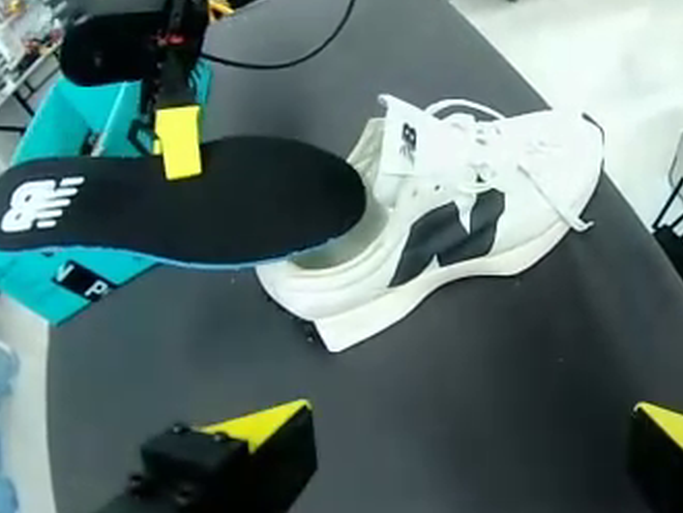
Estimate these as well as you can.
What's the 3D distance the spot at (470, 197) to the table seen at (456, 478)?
19.2 centimeters
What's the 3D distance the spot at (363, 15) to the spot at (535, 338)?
56.2 centimeters
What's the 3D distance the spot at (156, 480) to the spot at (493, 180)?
26.9 centimeters
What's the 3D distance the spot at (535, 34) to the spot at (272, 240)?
186.8 centimeters
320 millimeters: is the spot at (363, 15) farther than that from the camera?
Yep
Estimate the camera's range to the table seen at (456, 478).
26.2 centimeters
